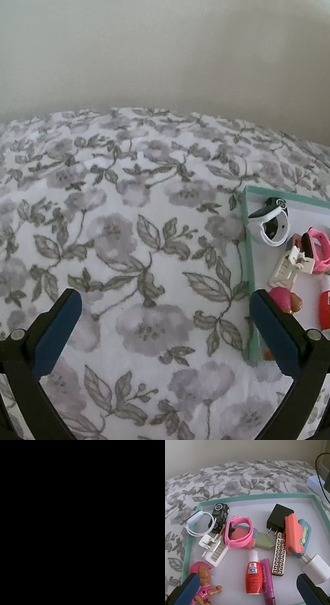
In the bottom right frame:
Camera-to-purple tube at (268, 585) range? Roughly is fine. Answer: 0.17m
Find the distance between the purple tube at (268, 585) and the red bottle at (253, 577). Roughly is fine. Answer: 0.03m
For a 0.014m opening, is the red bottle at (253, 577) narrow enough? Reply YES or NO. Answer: NO
